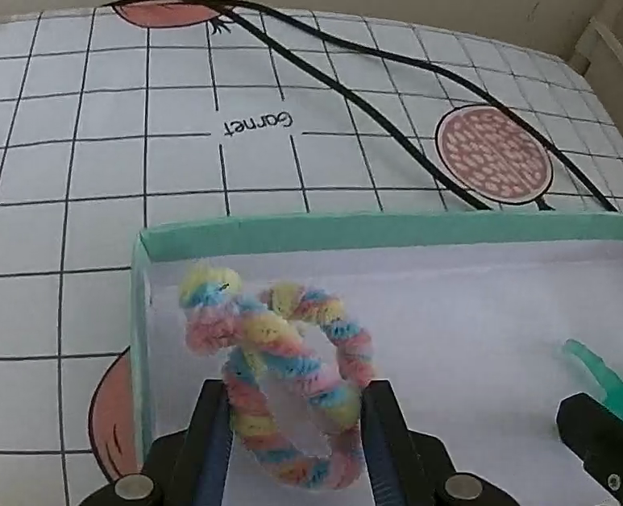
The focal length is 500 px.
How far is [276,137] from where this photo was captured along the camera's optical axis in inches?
7.66

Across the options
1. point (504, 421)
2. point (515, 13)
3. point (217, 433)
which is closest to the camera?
point (217, 433)

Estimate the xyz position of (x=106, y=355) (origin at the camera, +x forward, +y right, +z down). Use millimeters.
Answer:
(136, -61, 30)

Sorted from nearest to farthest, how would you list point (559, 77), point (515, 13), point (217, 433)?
point (217, 433)
point (559, 77)
point (515, 13)

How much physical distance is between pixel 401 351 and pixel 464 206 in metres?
0.076

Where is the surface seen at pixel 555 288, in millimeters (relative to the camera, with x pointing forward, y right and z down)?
(178, 96, 13)

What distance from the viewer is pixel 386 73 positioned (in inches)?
9.19

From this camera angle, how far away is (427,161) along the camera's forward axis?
0.625ft

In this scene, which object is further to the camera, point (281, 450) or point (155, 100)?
point (155, 100)

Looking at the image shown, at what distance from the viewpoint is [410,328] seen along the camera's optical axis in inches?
6.15

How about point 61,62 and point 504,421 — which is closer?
point 504,421

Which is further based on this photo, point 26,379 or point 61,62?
point 61,62

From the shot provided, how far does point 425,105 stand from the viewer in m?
0.227

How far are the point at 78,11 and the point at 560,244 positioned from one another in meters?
0.250

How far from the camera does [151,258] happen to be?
0.131 metres

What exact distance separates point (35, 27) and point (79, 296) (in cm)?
15.3

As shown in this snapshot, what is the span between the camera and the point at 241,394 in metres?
0.107

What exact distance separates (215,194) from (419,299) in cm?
8.0

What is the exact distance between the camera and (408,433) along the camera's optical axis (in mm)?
93

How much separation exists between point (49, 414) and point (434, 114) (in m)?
0.202

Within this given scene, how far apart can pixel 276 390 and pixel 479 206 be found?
125 millimetres

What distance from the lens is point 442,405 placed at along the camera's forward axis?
0.145m

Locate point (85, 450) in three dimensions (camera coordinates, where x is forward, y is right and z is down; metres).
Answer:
(0.121, -0.063, 0.055)
